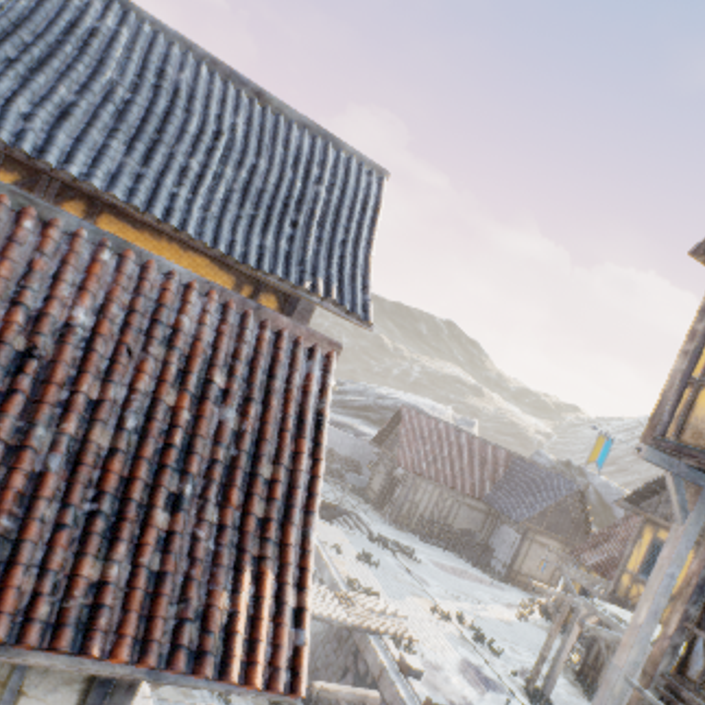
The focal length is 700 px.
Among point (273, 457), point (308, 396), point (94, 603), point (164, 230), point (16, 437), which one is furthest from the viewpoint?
point (164, 230)

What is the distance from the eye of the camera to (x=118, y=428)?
637 cm

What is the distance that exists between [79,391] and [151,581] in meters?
1.74

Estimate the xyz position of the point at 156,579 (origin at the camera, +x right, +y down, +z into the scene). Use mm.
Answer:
(-1590, 1895, 5864)

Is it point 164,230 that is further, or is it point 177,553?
point 164,230

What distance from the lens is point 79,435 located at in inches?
244

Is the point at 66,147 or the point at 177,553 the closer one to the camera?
the point at 177,553

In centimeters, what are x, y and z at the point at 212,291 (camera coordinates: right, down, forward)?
(-142, -60, 766)

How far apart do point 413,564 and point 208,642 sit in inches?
955

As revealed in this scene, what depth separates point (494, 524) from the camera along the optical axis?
119ft

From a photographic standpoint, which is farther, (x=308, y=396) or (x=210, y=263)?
(x=210, y=263)

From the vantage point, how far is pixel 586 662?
21916 mm

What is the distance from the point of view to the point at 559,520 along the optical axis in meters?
33.7

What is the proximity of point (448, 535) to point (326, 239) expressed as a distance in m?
27.9

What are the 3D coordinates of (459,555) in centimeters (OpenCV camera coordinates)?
(562, 1062, 3508)

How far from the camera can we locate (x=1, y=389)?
19.8 feet

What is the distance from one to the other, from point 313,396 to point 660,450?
5.03 metres

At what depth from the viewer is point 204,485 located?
6.56 metres

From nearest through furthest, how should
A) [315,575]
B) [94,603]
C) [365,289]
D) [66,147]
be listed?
[94,603], [66,147], [365,289], [315,575]

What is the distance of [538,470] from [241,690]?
110 ft

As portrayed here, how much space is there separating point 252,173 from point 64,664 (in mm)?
8504

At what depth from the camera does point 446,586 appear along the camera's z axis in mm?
27277

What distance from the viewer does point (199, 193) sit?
11.0 meters
